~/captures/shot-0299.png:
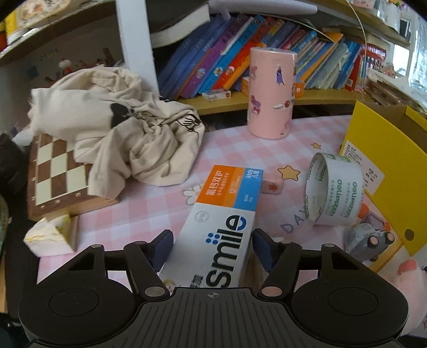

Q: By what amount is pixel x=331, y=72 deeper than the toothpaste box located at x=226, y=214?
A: 30.0 centimetres.
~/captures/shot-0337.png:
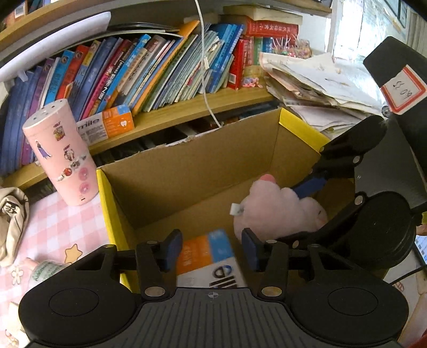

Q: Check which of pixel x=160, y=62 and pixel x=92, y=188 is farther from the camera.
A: Pixel x=160, y=62.
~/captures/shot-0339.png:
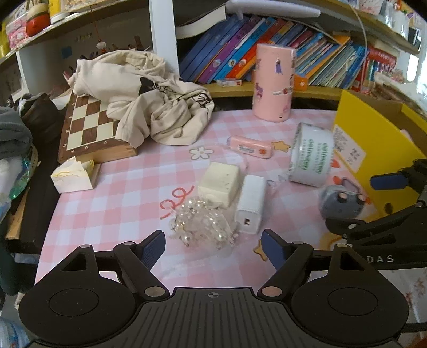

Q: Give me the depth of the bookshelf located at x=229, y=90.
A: 43.8 centimetres.
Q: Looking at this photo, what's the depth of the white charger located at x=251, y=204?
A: 19.8 centimetres.
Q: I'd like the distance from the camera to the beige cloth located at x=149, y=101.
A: 30.0 centimetres.
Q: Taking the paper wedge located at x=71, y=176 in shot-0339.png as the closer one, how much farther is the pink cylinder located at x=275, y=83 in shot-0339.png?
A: 9.0 centimetres.
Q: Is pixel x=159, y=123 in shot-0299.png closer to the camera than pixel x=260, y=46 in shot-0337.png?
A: Yes.
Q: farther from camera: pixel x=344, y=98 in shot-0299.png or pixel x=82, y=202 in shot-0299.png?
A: Pixel x=344, y=98 in shot-0299.png.
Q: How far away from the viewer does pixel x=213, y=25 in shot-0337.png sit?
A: 39.6 centimetres.
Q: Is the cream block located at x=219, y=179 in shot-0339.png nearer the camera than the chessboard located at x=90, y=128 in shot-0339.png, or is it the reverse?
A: The cream block.
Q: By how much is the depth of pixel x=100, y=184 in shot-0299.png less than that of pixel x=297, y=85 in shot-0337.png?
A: 15.7 centimetres.
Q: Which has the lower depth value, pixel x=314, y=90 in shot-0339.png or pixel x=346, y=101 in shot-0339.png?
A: Pixel x=346, y=101 in shot-0339.png.
